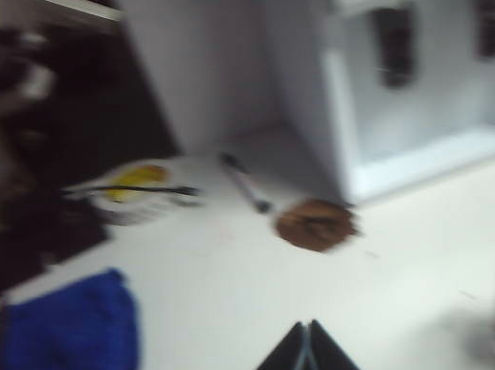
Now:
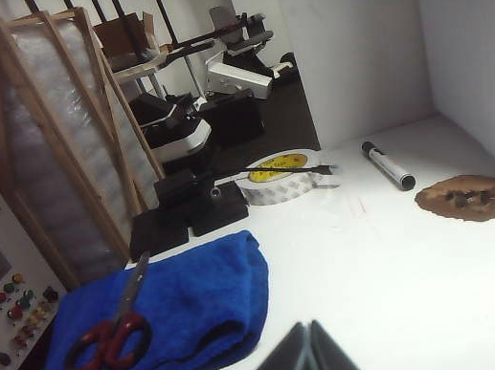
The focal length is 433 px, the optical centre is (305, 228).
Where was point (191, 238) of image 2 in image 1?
[52, 267]
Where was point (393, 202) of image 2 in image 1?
[253, 226]
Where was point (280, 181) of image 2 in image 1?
[140, 202]
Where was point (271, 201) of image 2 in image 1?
[133, 221]
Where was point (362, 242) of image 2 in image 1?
[226, 273]
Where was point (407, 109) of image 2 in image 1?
[262, 116]
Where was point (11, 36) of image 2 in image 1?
out of view
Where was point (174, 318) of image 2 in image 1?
out of view
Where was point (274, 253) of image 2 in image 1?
[142, 287]
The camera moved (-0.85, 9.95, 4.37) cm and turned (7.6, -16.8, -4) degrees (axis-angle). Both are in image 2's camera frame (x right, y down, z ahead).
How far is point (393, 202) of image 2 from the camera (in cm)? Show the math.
Same point in image 1: (253, 226)
Lens distortion: small
With the camera's turn undone = (253, 226) rotated by (-7.6, 16.8, 4) degrees = (379, 285)
Shift in y = 285 - 202 = 83 px
Pixels from centre = 285 - 228 = 57 px
Depth = (focal length * move down - pixels from centre * move ahead) / shift = (433 * 9.95 - 57 * 4.37) / 83 = (4308.35 - 249.09) / 83 = 4059.26 / 83 = 48.9 cm
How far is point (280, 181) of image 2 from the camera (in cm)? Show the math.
Same point in image 1: (140, 202)
Lens distortion: small
With the camera's turn undone = (140, 202) rotated by (-7.6, 16.8, 4) degrees = (274, 253)
Shift in y = 253 - 181 = 72 px
Pixels from centre = 253 - 228 = 25 px
Depth = (focal length * move down - pixels from centre * move ahead) / shift = (433 * 9.95 - 25 * 4.37) / 72 = (4308.35 - 109.25) / 72 = 4199.1 / 72 = 58.3 cm
